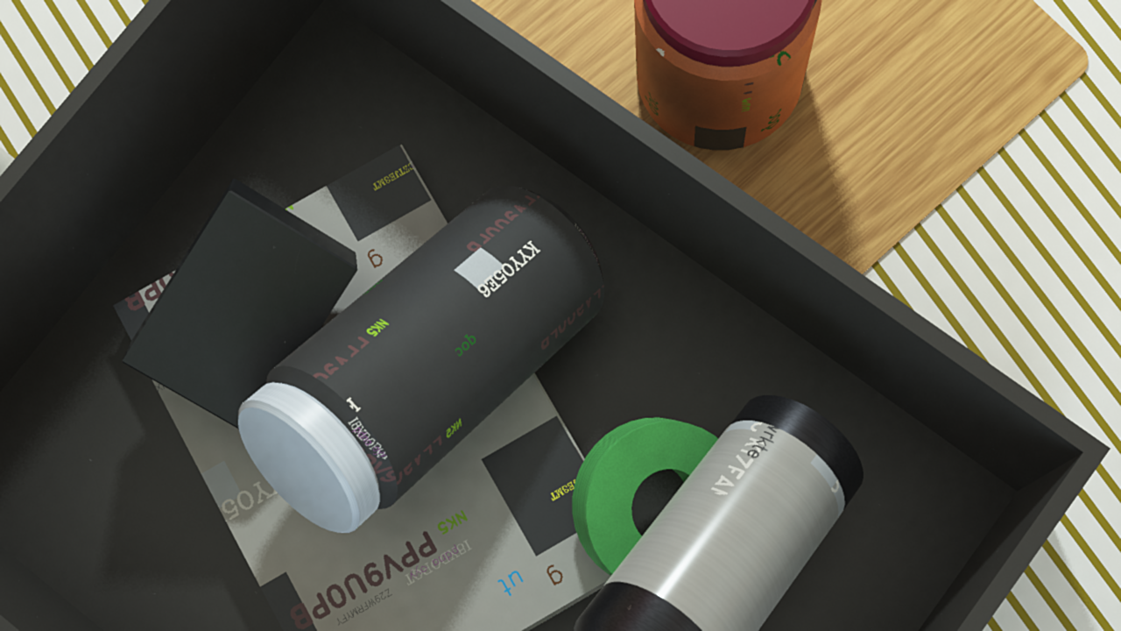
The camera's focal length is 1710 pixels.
1. Any idea how far the jar at pixel (422, 358) is from the point at (310, 587)? Answer in mm.
127mm.
2. What distance is there between the box at pixel (240, 302) and the point at (603, 490)? Answer in mm.
165mm.
3. What's the z-distance of the jar at pixel (422, 358) from the camera? Answer in mm.
658mm.
4. Estimate how far from the lens the point at (541, 116) is. Answer in mm.
726mm.
5. Can you tell how far the point at (603, 490) is from the camera? Answer in mm.
689mm.
